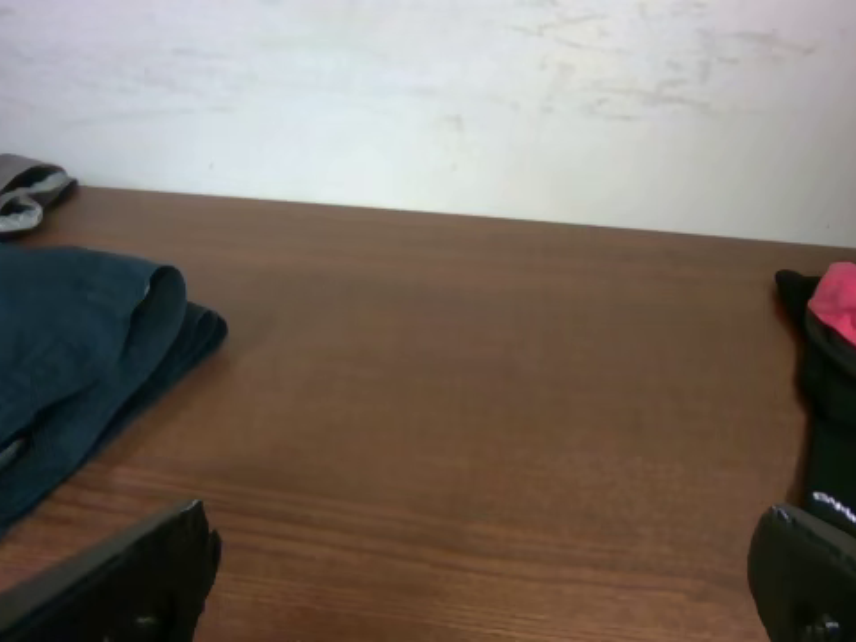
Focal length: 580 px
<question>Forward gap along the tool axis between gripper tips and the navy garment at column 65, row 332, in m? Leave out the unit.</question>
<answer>0.249</answer>
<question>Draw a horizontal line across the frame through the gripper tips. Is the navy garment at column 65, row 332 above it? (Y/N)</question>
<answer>Y.</answer>
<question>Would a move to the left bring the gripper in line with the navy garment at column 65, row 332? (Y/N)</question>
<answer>Y.</answer>
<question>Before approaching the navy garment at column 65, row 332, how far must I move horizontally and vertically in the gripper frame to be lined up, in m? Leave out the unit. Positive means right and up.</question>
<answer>(-0.262, -0.085)</answer>
